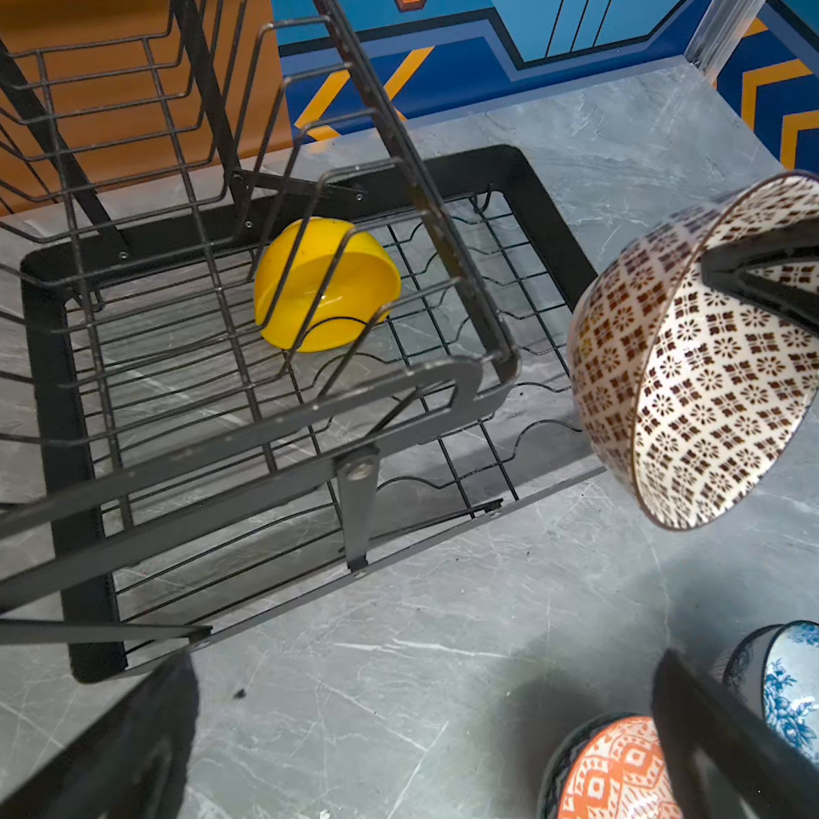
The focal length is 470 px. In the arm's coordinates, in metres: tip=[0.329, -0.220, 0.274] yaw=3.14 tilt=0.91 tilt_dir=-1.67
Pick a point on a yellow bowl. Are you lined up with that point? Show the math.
Yellow bowl: at (364, 286)
Spot straight below the gripper: (379, 655)
Offset right in the picture ≈ -0.022 m
Offset up in the picture ≈ 0.250 m
Picture right, in the arm's axes = (cos(yaw), sin(yaw)) = (cos(3.14), sin(3.14)) = (-1.000, 0.002)
Picture up, in the arm's axes = (-sin(yaw), cos(yaw)) = (-0.002, -1.000)
Move = offset right × picture right + offset up × picture up = -0.022 × (-1.000, 0.002) + 0.250 × (-0.002, -1.000) = (0.021, -0.250) m
New position = tip + move = (0.329, -0.220) + (0.021, -0.250) = (0.350, -0.470) m
Distance to move = √(0.021² + (-0.250)²) = 0.251 m
Lined up (within 0.02 m)? 0.251 ≥ 0.02, so no
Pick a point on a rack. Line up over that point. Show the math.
Rack: at (140, 237)
Spot straight below the gripper: (379, 655)
Offset right in the picture ≈ -0.192 m
Offset up in the picture ≈ 0.272 m
Picture right, in the arm's axes = (cos(yaw), sin(yaw)) = (cos(3.14), sin(3.14)) = (-1.000, 0.002)
Picture up, in the arm's axes = (-sin(yaw), cos(yaw)) = (-0.002, -1.000)
Move = offset right × picture right + offset up × picture up = -0.192 × (-1.000, 0.002) + 0.272 × (-0.002, -1.000) = (0.191, -0.272) m
New position = tip + move = (0.329, -0.220) + (0.191, -0.272) = (0.520, -0.492) m
Distance to move = √(0.191² + (-0.272)²) = 0.332 m
Lined up already (within 0.02 m)? 0.332 ≥ 0.02, so no
